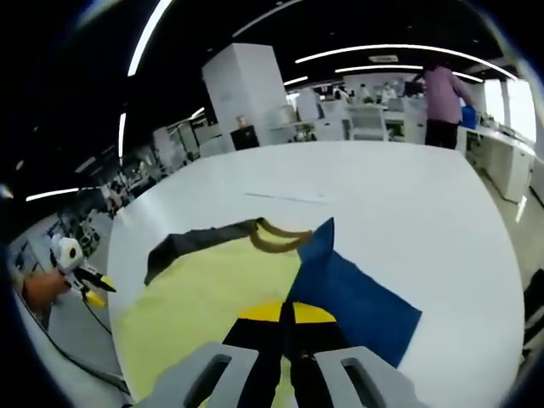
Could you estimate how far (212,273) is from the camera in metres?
0.28

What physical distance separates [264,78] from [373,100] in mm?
3436

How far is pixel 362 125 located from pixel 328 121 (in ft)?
1.46

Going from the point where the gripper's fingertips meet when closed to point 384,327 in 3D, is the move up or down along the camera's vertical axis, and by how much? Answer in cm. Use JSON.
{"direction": "down", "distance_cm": 5.8}

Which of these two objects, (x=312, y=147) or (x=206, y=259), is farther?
(x=312, y=147)

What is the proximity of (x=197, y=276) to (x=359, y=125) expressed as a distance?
2.21 m

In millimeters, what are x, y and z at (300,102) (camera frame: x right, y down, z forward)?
(269, -1602, 2131)

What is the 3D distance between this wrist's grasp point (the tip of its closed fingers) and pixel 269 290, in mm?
116

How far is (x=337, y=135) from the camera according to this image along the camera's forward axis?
2023mm

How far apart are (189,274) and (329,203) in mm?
328

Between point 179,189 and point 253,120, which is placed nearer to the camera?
point 179,189

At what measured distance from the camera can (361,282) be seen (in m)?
0.21

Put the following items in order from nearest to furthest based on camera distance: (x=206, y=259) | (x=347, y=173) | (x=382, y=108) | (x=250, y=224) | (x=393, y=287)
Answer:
(x=393, y=287)
(x=206, y=259)
(x=250, y=224)
(x=347, y=173)
(x=382, y=108)

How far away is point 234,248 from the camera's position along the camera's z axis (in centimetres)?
33.8

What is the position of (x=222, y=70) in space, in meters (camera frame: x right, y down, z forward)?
(-1.073, -2.674, 2.345)

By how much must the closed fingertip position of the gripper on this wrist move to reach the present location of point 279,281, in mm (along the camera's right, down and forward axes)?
(-14, 36, 118)

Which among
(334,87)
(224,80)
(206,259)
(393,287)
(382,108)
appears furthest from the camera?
(334,87)

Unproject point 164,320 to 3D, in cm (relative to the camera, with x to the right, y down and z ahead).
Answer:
(-19.2, 17.1, 21.5)

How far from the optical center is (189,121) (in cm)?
441.4

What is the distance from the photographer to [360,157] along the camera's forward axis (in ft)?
1.94

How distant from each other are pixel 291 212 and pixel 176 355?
1.177 ft

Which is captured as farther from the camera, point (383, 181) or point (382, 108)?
point (382, 108)

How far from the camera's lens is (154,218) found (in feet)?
2.17

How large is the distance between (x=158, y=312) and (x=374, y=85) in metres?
6.15

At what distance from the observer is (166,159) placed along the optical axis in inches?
175.43

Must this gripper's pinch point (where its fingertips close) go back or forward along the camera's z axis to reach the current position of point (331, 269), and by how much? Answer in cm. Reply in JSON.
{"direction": "forward", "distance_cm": 10.8}

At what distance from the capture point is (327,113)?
196.2 centimetres
